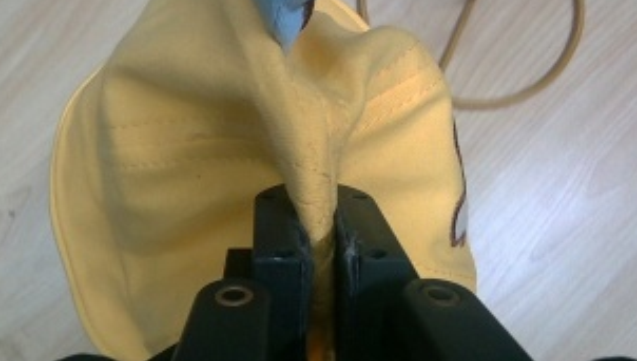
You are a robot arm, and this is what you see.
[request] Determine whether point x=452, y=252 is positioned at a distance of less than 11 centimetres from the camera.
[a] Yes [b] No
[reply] b
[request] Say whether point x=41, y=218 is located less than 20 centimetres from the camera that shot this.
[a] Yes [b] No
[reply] b
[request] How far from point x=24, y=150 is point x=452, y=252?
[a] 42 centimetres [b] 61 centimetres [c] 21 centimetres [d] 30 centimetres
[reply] d
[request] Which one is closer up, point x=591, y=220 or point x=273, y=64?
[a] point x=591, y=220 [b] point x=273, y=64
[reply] b
